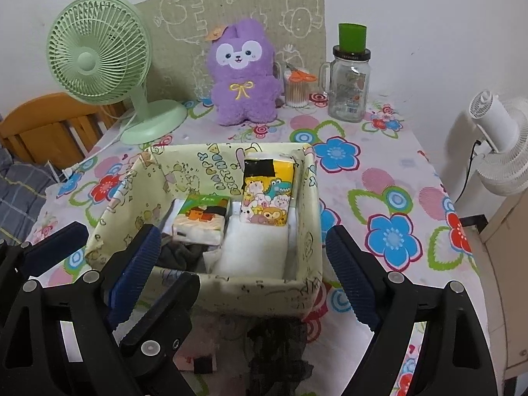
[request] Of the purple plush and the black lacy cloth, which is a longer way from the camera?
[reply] the purple plush
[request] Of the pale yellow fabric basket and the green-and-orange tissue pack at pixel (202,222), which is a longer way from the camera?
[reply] the green-and-orange tissue pack
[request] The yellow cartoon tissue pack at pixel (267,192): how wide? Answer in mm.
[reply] roughly 49 mm
